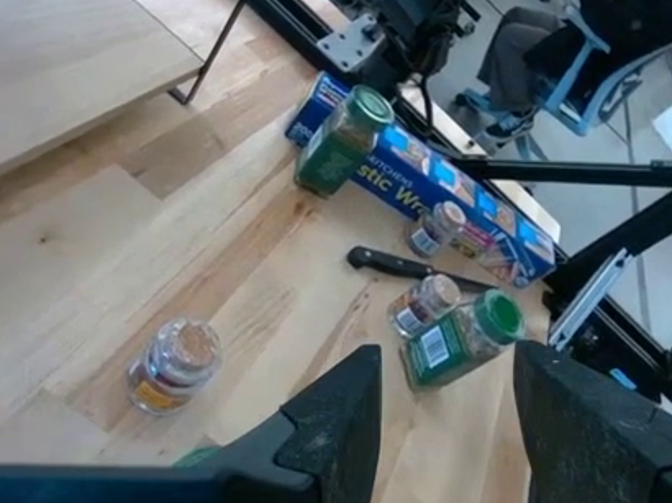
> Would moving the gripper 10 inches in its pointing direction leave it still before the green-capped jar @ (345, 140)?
yes
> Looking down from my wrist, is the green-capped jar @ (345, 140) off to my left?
yes
